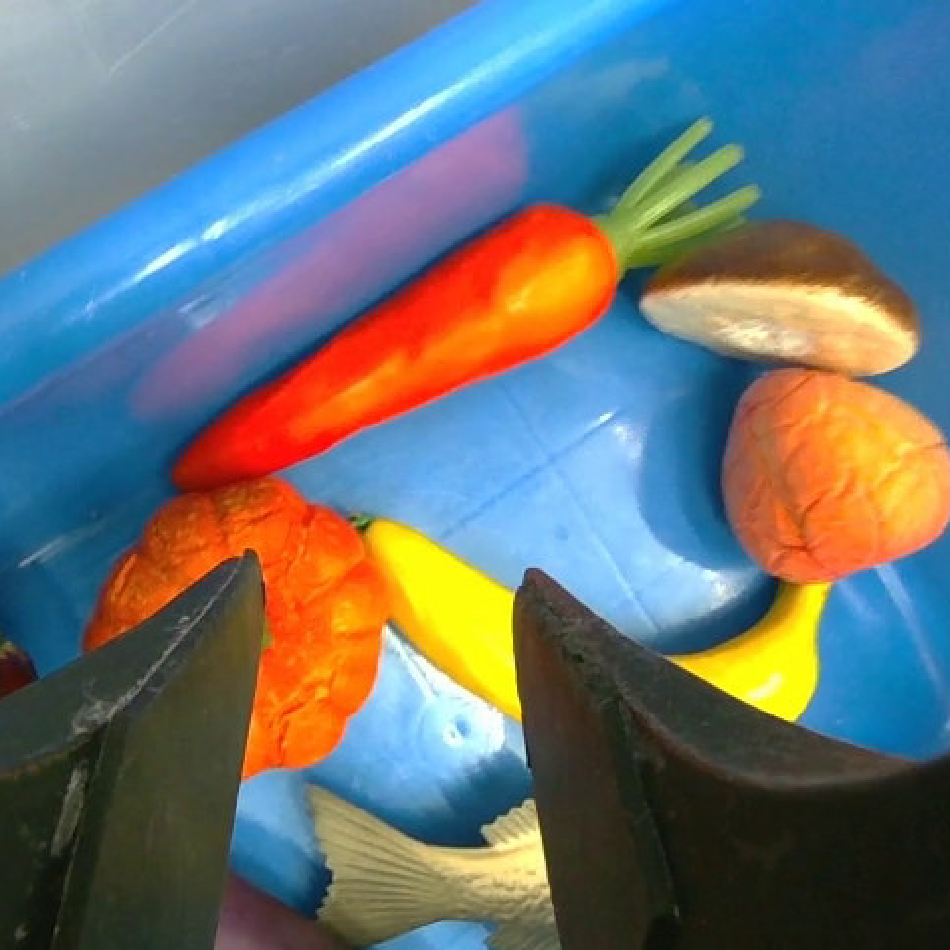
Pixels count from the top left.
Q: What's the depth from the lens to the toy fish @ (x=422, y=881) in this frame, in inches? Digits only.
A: 9.7
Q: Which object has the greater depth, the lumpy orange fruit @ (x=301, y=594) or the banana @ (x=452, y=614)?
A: banana
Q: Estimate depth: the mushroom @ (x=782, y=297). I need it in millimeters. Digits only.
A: 222
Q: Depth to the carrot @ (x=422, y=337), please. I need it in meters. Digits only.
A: 0.241
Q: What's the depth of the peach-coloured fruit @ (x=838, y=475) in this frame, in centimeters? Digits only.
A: 23.8
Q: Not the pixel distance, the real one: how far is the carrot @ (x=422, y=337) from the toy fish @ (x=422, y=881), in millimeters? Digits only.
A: 156
